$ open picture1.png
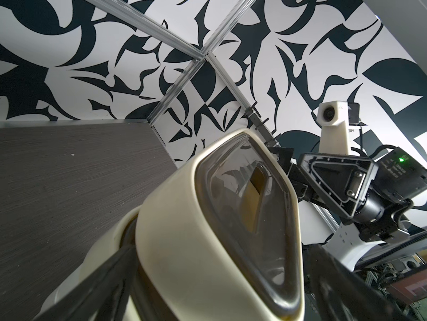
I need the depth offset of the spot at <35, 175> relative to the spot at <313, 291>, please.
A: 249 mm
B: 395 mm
B
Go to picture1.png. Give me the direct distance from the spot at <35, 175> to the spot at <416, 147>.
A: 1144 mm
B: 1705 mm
A
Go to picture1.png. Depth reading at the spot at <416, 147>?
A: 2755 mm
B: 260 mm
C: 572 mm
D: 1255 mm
C
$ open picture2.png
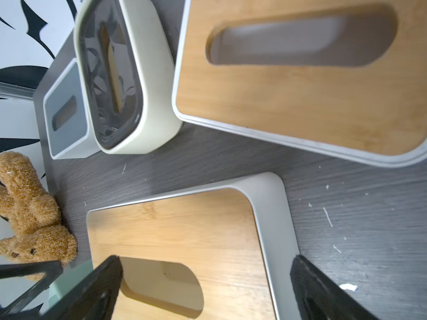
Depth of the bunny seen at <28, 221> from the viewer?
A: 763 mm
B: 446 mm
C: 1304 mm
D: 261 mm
B
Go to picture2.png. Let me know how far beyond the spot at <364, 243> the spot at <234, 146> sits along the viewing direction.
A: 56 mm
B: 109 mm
A
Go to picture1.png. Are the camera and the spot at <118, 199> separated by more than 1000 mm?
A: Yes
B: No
B
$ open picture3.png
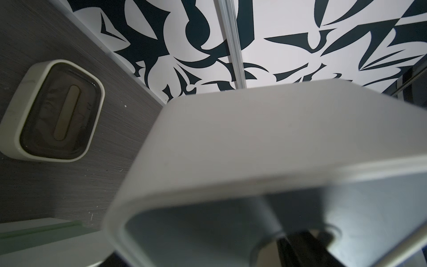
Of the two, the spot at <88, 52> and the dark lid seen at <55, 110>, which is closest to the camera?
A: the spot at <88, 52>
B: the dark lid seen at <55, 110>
B
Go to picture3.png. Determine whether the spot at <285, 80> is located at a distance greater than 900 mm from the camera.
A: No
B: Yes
A
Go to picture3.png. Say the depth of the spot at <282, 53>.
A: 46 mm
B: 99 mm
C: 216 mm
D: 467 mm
D
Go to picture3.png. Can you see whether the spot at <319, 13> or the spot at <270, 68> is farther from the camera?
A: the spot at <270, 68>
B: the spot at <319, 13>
A
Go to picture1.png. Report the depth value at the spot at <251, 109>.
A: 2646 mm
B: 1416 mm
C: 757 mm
C
